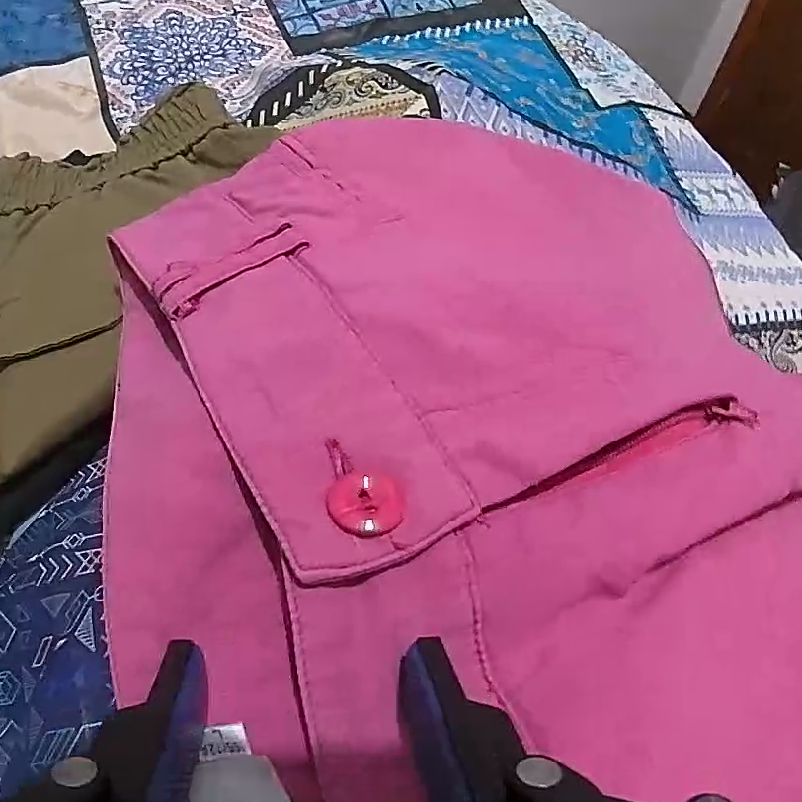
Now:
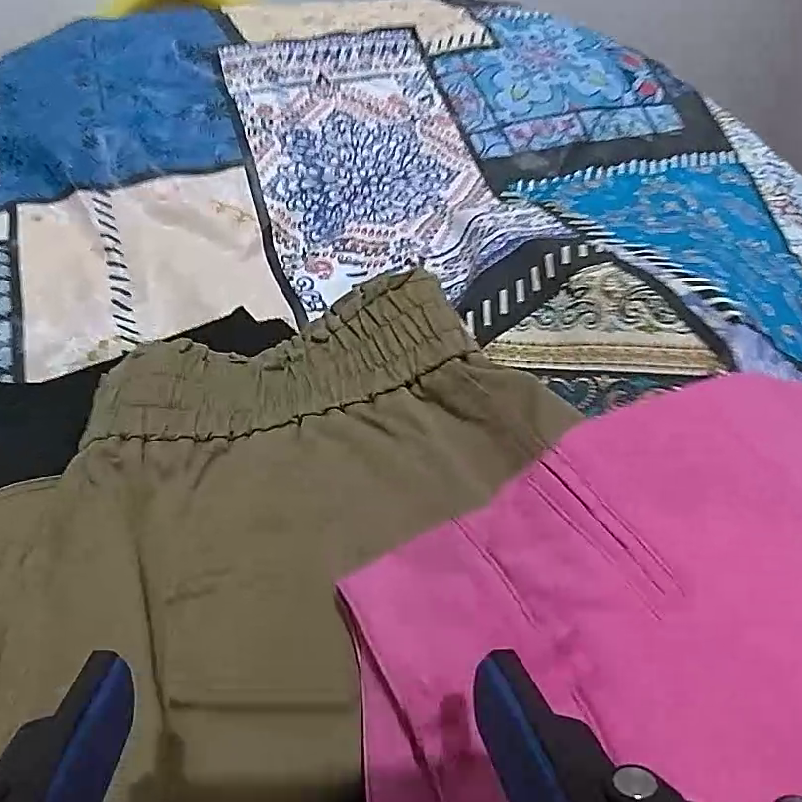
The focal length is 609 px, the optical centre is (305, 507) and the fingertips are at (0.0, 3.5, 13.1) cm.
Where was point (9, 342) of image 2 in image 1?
out of view
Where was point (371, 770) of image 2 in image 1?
[125, 349]
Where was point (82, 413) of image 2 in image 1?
out of view
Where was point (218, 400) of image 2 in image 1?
[44, 185]
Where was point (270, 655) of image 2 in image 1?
[62, 317]
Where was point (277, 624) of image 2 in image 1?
[69, 298]
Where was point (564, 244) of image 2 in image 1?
[329, 64]
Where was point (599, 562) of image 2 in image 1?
[321, 193]
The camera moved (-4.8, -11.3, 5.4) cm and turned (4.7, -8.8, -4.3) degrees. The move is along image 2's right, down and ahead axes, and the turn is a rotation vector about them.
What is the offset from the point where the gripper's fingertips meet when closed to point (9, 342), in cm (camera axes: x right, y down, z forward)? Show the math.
Same point in image 1: out of view, so can't triangulate
Depth ≈ 29.6 cm
Right of the camera ≈ -16.2 cm
Down from the camera ≈ -9.0 cm
Offset = (right, down, depth) - fingertips = (-16.2, -9.0, 29.6) - (0.0, 3.5, 13.1) = (-16.2, -12.5, 16.5) cm
Would closing now pinch that exact spot? no
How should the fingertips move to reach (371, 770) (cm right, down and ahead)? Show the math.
Same point in image 1: (125, 349)
Lens distortion: too large to triangulate
Depth ≈ 15.2 cm
Right of the camera ≈ 1.8 cm
Down from the camera ≈ 7.1 cm
Offset = (right, down, depth) - fingertips = (1.8, 7.1, 15.2) - (0.0, 3.5, 13.1) = (1.8, 3.6, 2.1) cm
Would closing now pinch that exact spot? no
